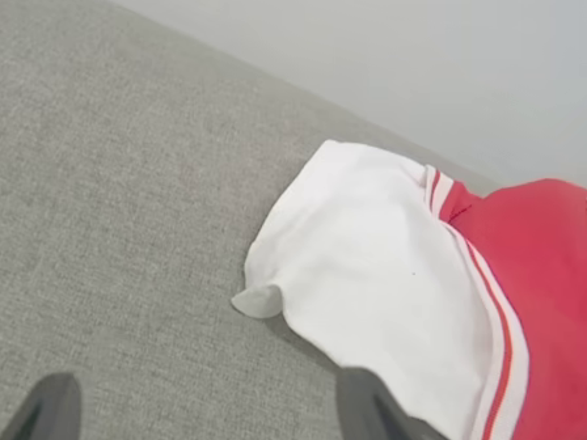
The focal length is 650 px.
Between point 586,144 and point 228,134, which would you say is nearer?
point 228,134

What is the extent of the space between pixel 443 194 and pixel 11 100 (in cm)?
20.9

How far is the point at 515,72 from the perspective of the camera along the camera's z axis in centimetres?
64.2

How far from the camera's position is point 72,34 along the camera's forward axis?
1.162ft

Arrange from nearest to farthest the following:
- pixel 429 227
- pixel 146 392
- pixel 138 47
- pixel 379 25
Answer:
pixel 146 392 → pixel 429 227 → pixel 138 47 → pixel 379 25

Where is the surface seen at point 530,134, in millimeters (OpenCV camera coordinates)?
(233, -84, 681)

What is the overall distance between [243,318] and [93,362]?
0.061 m

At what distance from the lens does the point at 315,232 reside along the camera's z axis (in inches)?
10.46

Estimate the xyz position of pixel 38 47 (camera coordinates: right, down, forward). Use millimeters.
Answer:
(-131, -89, 326)

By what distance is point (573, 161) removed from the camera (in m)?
0.701

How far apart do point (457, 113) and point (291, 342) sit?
473mm

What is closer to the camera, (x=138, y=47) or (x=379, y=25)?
(x=138, y=47)

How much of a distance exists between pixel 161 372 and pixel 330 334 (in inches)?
2.61

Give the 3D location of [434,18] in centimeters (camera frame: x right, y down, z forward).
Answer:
(12.2, -17.7, 60.7)

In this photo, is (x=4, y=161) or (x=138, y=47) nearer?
(x=4, y=161)

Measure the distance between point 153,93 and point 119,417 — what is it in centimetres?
19.5

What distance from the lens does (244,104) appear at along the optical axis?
37.0 centimetres

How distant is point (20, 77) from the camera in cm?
29.7

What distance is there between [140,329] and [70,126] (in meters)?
0.114

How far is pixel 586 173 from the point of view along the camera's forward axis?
2.326 ft

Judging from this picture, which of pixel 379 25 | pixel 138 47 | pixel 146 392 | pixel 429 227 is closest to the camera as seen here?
pixel 146 392

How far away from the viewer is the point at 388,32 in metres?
0.611

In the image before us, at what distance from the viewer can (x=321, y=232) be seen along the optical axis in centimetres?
26.6
